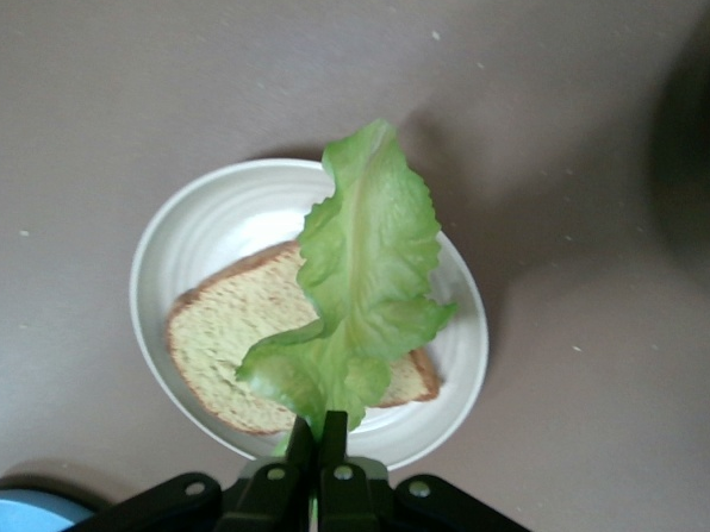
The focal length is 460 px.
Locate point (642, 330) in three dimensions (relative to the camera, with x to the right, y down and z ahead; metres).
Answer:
(0.150, 0.034, 0.238)

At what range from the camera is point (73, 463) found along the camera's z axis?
0.379 m

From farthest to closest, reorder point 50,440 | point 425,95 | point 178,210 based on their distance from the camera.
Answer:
1. point 50,440
2. point 178,210
3. point 425,95

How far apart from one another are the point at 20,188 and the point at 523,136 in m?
0.291

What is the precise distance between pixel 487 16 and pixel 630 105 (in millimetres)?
73

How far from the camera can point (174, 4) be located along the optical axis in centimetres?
22.1

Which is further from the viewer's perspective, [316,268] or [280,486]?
[316,268]

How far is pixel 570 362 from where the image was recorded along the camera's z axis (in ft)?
0.835

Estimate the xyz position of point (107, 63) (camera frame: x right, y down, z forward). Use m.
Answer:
(-0.129, -0.105, 0.239)

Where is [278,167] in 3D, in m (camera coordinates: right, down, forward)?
(-0.036, -0.046, 0.217)

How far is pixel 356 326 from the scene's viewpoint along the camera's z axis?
14.8 centimetres

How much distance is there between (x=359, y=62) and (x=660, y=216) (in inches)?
6.21

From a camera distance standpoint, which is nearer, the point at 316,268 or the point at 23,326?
the point at 316,268

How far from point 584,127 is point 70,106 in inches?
10.41

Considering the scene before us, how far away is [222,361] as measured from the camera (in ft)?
0.897

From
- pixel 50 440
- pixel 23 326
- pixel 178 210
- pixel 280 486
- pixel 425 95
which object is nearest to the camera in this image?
pixel 280 486

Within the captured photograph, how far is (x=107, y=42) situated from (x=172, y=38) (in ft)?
0.119

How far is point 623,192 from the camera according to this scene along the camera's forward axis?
0.699ft

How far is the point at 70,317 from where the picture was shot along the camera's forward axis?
1.029 feet

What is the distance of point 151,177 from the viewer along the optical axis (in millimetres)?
260

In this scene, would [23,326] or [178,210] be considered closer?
[178,210]

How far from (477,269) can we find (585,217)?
2.27 inches

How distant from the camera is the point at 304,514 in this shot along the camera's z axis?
4.95 inches
